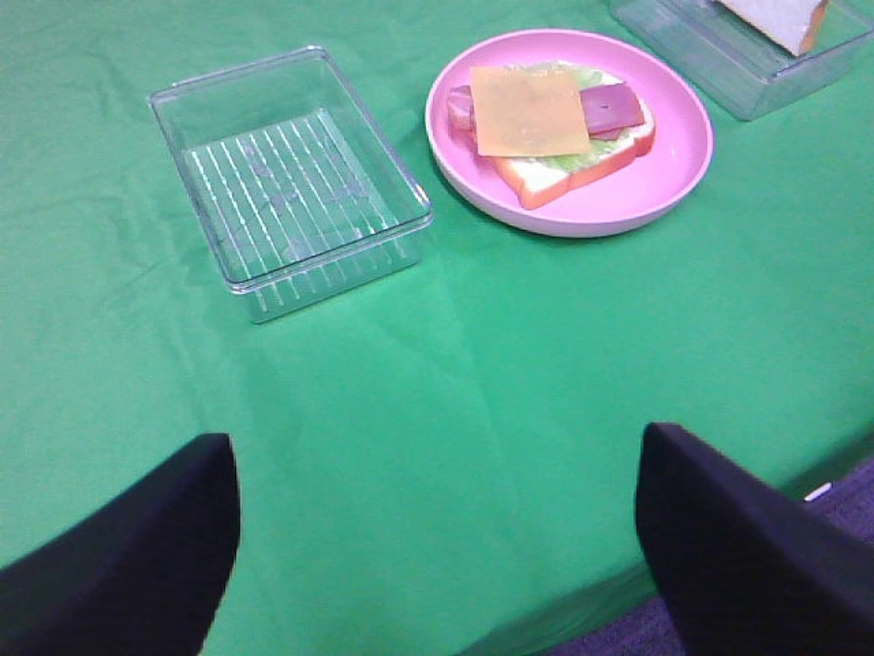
| the plate seen at (632, 197) approach depth from fingertips | 38.4 cm. |
| TCP delta to the cheese seen at (529, 110) | 7.6 cm to the right, 2.5 cm up, 41.2 cm forward. |
| lateral correction for the plate seen at (632, 197) | 15.1 cm to the right. |
